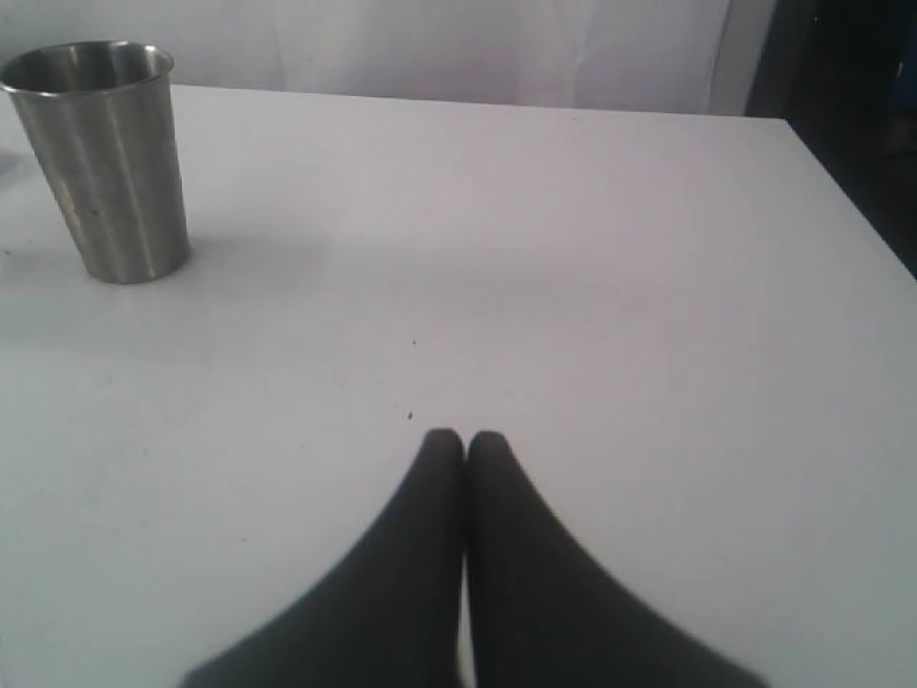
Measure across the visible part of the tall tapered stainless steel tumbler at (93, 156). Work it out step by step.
True size: about 13.5 cm
Edge pixels: (84, 43), (104, 279)
Apparent size = sqrt((104 - 84)^2 + (279 - 43)^2) = 237 px
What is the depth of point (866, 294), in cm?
45.1
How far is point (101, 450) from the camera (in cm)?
32.1
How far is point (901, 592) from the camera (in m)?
0.275
